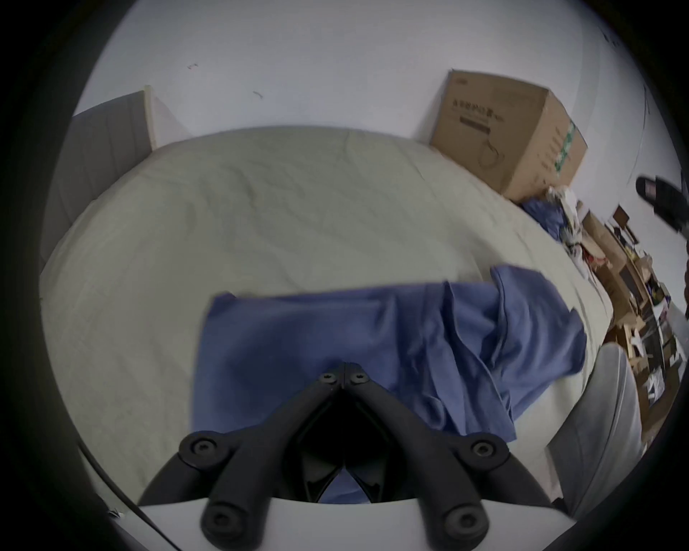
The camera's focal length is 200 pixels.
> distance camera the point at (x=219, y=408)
That's 10.4 cm.
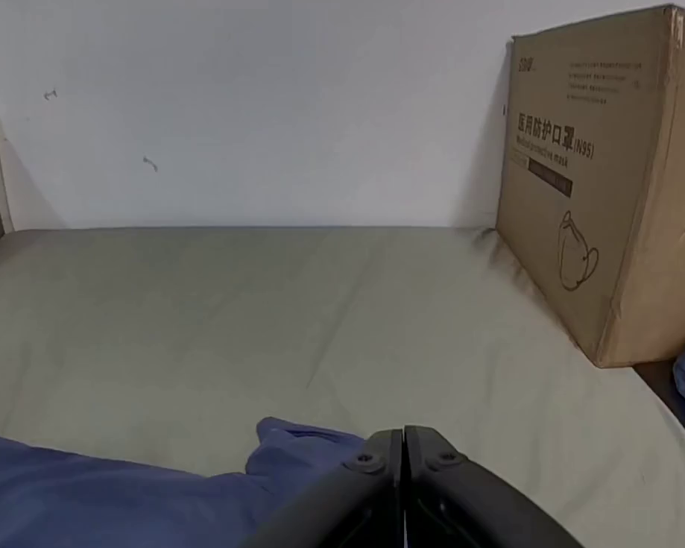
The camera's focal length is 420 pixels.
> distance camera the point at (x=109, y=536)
That's 31.8 cm.
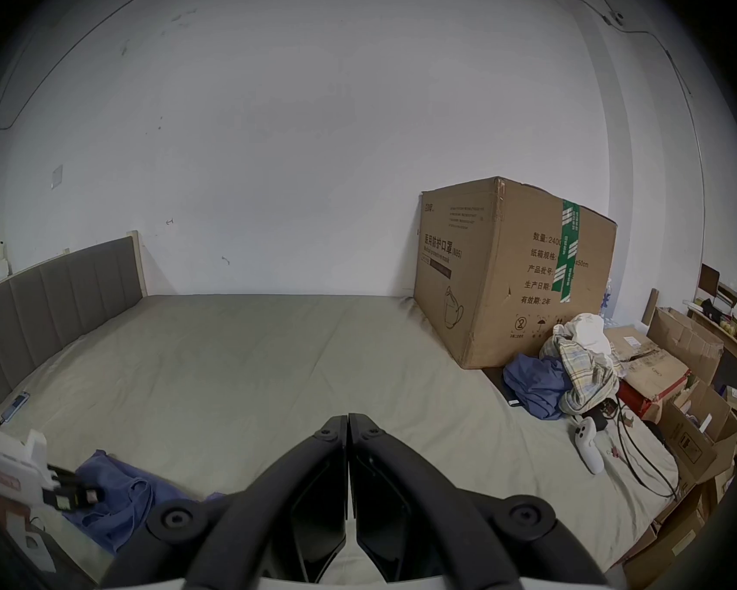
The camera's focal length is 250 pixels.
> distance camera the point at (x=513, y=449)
That's 35.9 cm.
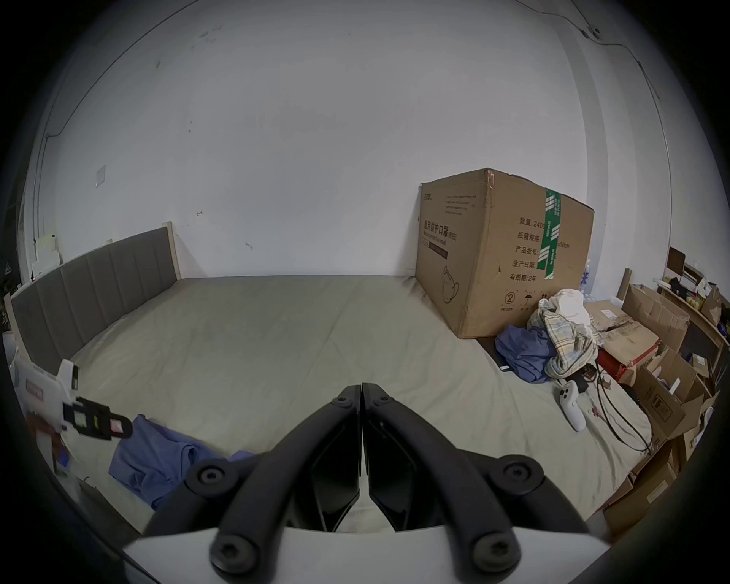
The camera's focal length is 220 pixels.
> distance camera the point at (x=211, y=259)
That's 109.2 cm.
